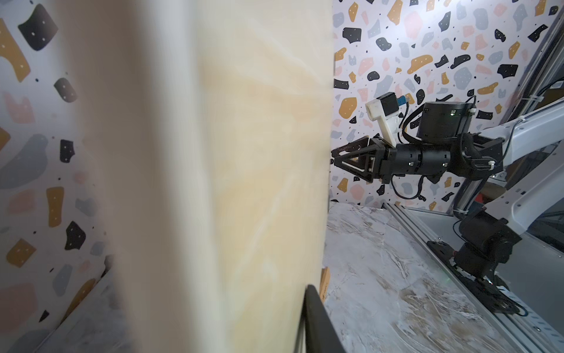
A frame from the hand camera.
what is the distance from camera to the spot at pixel (425, 230) minus the distance to the spot at pixel (513, 236)
=> 21.4 cm
what is the distance from camera to the spot at pixel (369, 88) minus the distance to the spot at pixel (390, 254)
=> 11.0 cm
what is the distance from camera to the spot at pixel (341, 28) minus the distance to the spot at pixel (365, 268)
=> 11.0 cm
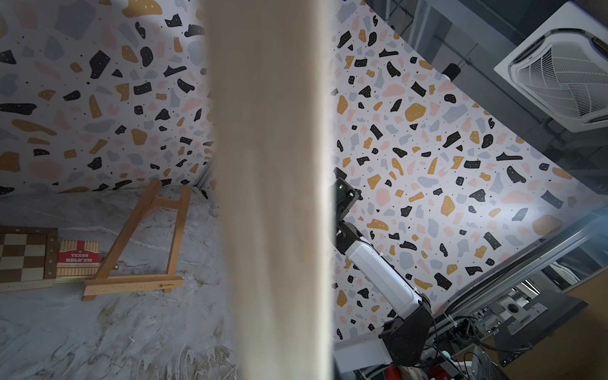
what is the distance from camera to the spot at pixel (348, 292) minus the distance to the spot at pixel (113, 36)
=> 40.0 cm
what is the distance from camera to the spot at pixel (430, 236) minus the distance to the spot at pixel (115, 62)
=> 27.0 cm
what is the distance from camera to the spot at pixel (485, 153) minus the distance to the spot at pixel (384, 287)
=> 18.9 cm
